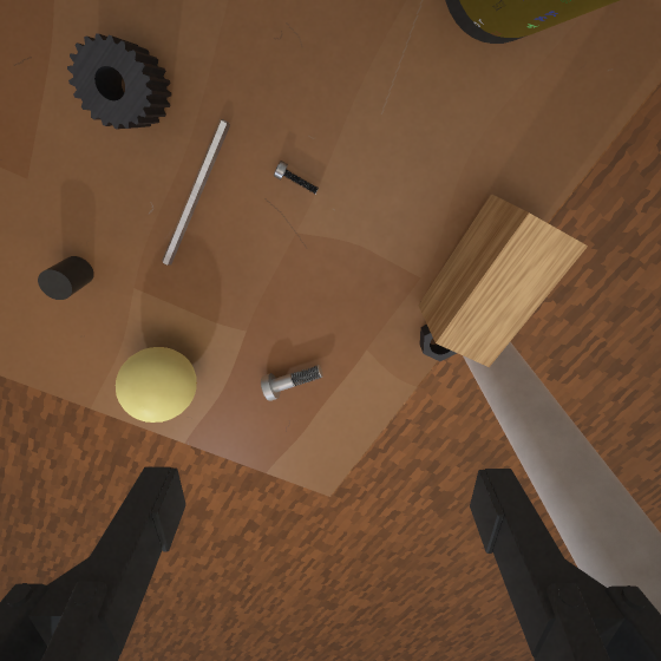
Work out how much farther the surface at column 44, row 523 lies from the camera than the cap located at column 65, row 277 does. 134.1cm.
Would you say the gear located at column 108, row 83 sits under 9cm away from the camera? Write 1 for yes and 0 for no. 0
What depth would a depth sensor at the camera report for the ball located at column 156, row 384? 19.6cm.
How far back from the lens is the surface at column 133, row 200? 18.8cm.
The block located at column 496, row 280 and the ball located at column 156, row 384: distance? 16.3cm.
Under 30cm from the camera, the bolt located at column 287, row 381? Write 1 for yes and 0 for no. 1
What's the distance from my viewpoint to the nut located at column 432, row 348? 22.1cm.
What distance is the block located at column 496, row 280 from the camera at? 16.5cm.
